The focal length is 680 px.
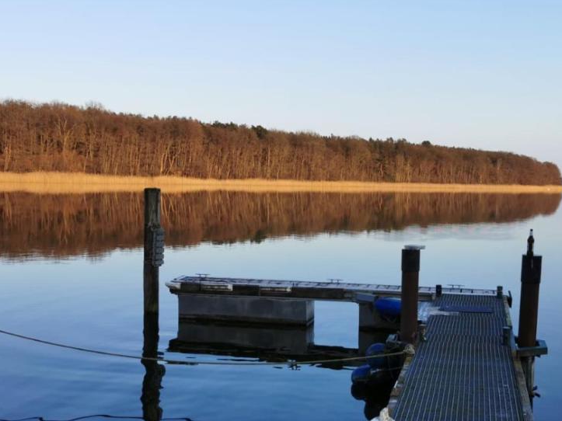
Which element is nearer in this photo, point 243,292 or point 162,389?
point 162,389

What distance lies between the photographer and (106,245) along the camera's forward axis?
122 feet

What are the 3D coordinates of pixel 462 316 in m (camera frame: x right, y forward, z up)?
(4.84, 17.71, -2.84)

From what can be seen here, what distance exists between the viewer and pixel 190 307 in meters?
21.1

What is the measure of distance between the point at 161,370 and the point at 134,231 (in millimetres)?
28328

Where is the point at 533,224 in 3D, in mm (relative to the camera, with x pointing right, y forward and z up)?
(24077, 62989, -1322)

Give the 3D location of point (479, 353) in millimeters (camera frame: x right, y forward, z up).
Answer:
(4190, 14019, -3027)

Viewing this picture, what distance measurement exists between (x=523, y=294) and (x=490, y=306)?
497 centimetres

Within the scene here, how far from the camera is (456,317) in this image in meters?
17.6

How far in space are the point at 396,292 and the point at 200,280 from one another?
241 inches

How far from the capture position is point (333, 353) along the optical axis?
734 inches

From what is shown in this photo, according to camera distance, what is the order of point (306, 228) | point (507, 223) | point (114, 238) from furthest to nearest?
point (507, 223)
point (306, 228)
point (114, 238)

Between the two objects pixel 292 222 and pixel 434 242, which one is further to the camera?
pixel 292 222

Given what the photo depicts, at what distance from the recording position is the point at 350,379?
15298mm

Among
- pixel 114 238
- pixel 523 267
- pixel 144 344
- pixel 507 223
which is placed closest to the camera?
pixel 523 267

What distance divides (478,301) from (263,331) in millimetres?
6444

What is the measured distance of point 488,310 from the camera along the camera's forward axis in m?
18.3

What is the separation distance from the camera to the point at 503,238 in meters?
47.4

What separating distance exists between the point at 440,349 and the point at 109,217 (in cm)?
4154

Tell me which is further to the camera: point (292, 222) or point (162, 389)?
point (292, 222)

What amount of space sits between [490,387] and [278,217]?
48.7 metres

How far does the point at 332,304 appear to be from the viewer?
2519cm

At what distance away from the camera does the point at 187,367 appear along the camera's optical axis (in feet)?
55.2
